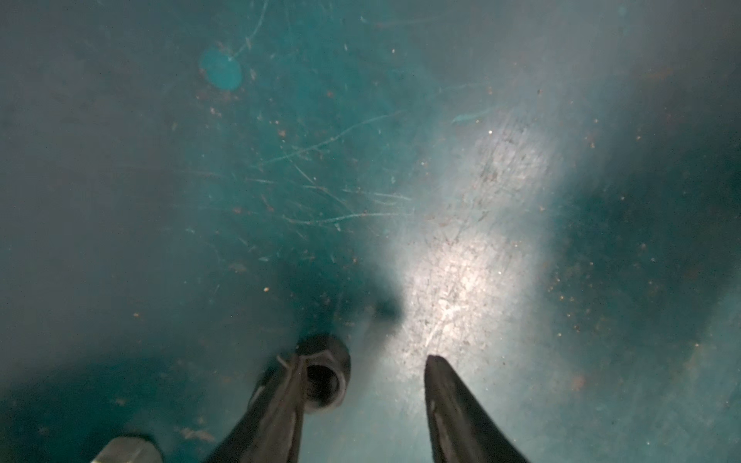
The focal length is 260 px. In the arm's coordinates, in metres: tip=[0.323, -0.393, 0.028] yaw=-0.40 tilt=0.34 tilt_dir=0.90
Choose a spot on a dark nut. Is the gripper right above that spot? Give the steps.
Dark nut: at (325, 376)
Spot straight below the gripper: (363, 347)
Error right in the image ≈ -0.016 m
Error up in the image ≈ -0.008 m
Image right, in the arm's axes = (cos(yaw), sin(yaw)) = (cos(-0.40), sin(-0.40)) = (0.921, -0.389)
Image up, in the arm's axes = (-sin(yaw), cos(yaw)) = (0.389, 0.921)
Move = error right × image right + error up × image up = -0.016 × (0.921, -0.389) + (-0.008) × (0.389, 0.921) = (-0.018, -0.001) m
New position = tip + move = (0.323, -0.393) + (-0.018, -0.001) = (0.305, -0.394) m
Length of the move = √((-0.018)² + (-0.001)²) = 0.018 m
Lined up (within 0.02 m)? 0.018 < 0.02, so yes
